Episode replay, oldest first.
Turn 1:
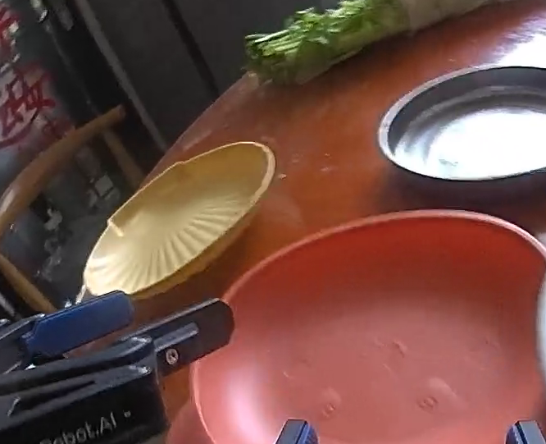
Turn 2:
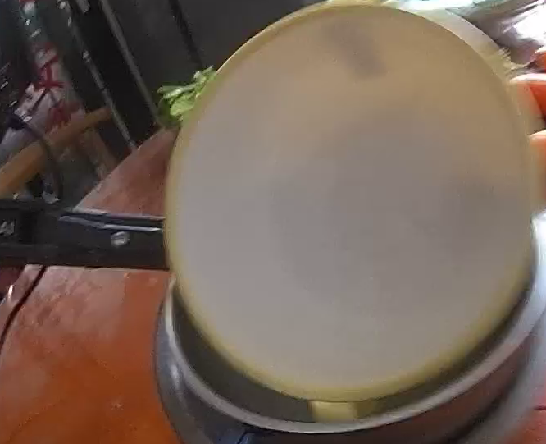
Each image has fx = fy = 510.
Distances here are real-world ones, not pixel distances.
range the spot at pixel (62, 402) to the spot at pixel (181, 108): 288 mm
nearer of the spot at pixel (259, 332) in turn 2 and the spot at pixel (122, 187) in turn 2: the spot at pixel (259, 332) in turn 2
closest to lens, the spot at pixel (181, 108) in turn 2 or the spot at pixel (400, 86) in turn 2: the spot at pixel (400, 86) in turn 2
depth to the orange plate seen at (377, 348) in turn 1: 209 mm
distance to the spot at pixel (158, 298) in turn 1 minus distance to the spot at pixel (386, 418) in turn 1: 145 mm
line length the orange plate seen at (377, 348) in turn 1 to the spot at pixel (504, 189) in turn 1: 105 mm
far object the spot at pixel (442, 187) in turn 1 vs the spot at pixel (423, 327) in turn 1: the spot at pixel (442, 187) in turn 1
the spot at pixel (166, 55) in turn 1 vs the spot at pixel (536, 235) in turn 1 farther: the spot at pixel (166, 55) in turn 1
